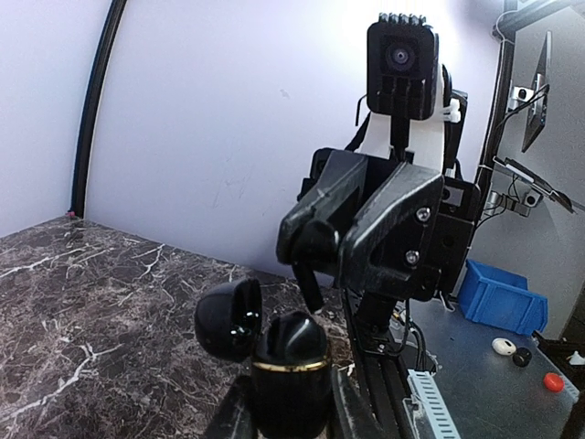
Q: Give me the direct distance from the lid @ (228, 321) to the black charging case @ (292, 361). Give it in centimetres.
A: around 1.9 centimetres
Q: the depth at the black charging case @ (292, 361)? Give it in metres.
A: around 0.070 metres
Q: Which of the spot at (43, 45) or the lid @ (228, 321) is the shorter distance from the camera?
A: the lid @ (228, 321)
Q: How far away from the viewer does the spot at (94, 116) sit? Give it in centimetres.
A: around 70.1 centimetres
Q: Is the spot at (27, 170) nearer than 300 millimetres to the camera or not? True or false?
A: false
